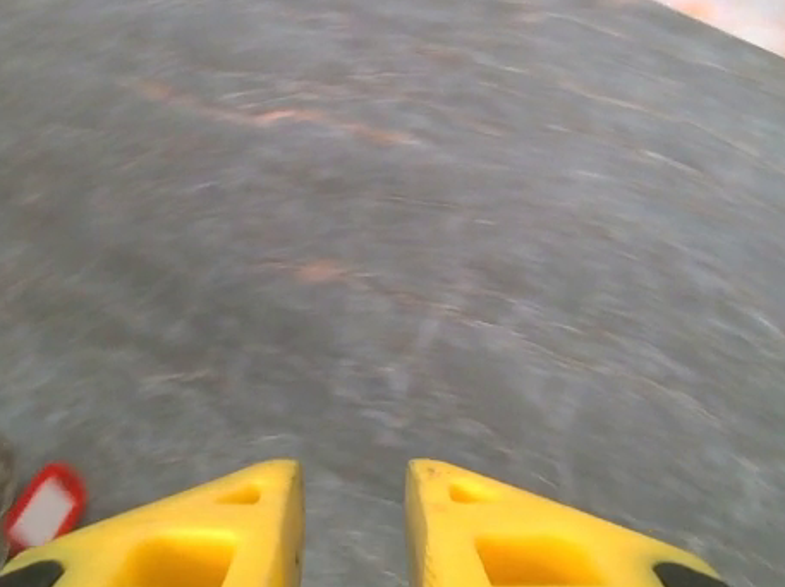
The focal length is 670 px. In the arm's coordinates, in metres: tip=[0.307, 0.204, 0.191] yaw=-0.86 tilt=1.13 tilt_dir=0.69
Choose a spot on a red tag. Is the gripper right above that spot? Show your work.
Red tag: at (47, 510)
Where the gripper would land: below the image
Offset right in the image ≈ -0.111 m
Offset up in the image ≈ 0.046 m
Image right, in the arm's axes = (cos(yaw), sin(yaw)) = (cos(-0.86), sin(-0.86)) = (0.652, -0.758)
Image up, in the arm's axes = (-sin(yaw), cos(yaw)) = (0.758, 0.652)
Move = offset right × image right + offset up × image up = -0.111 × (0.652, -0.758) + 0.046 × (0.758, 0.652) = (-0.038, 0.114) m
Goal = tip + move = (0.307, 0.204) + (-0.038, 0.114) = (0.269, 0.318) m
Distance to move = √((-0.038)² + 0.114²) = 0.120 m
Lined up (within 0.02 m)? 0.120 ≥ 0.02, so no
